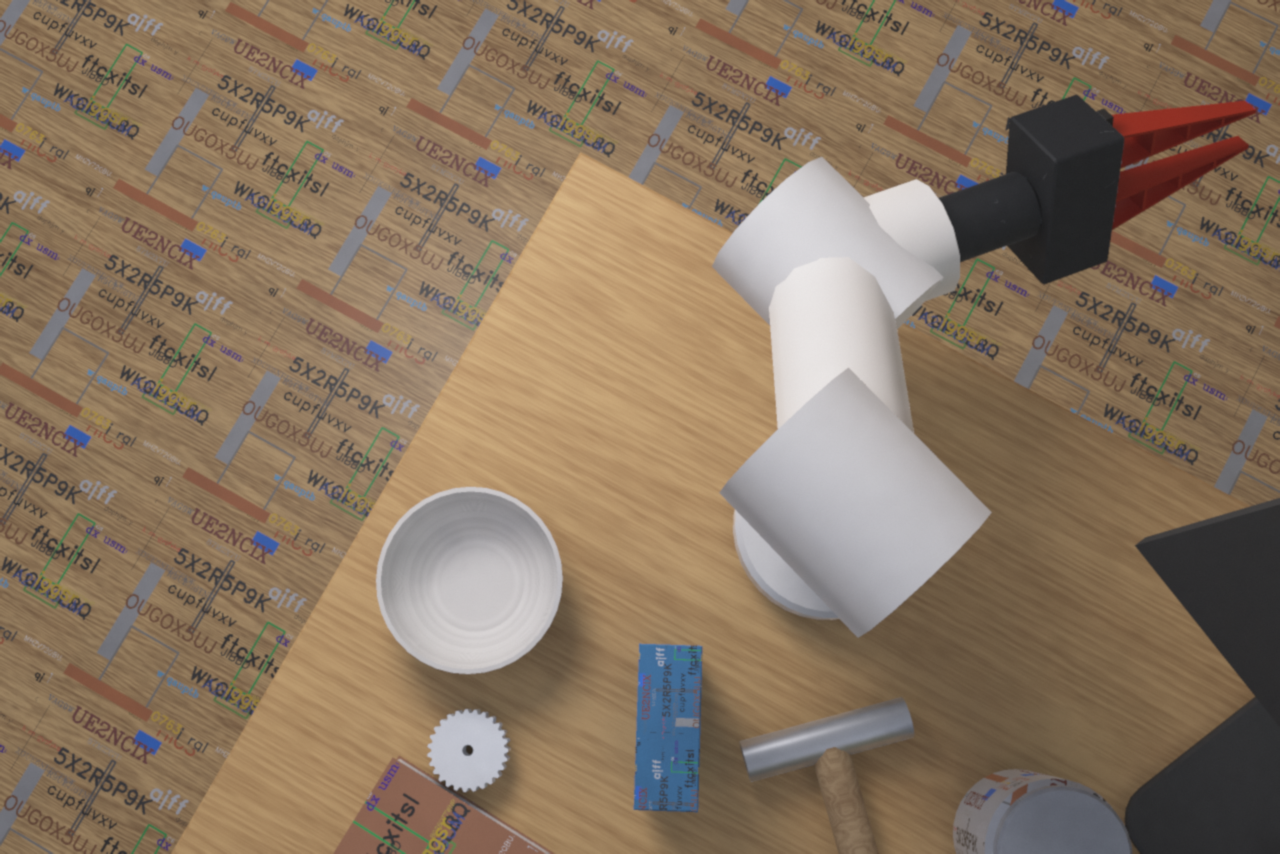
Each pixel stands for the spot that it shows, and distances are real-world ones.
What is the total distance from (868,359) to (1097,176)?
21.3 centimetres

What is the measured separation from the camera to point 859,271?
2.861ft

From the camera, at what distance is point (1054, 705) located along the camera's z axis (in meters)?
1.01

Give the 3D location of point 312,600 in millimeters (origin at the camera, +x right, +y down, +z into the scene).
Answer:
(-359, 190, 1676)

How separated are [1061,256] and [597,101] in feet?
2.99

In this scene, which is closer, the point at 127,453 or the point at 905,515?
the point at 905,515

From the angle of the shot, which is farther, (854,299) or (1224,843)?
(1224,843)

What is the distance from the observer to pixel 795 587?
0.99 m

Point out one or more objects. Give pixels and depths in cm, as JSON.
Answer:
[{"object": "box", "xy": [668, 728], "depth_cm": 84.5}, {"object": "hammer", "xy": [833, 762], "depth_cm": 98.1}]

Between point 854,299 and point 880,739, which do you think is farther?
point 880,739

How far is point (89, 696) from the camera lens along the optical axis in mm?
1661

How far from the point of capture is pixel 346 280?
1734 mm

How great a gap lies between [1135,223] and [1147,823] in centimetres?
92.2

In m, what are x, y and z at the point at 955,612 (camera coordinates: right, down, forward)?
(0.211, 0.124, 1.021)

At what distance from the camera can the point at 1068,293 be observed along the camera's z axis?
67.82 inches

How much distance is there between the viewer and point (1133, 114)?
3.091 ft

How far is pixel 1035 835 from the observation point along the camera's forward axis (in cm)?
87.8

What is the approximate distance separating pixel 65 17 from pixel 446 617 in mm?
1120
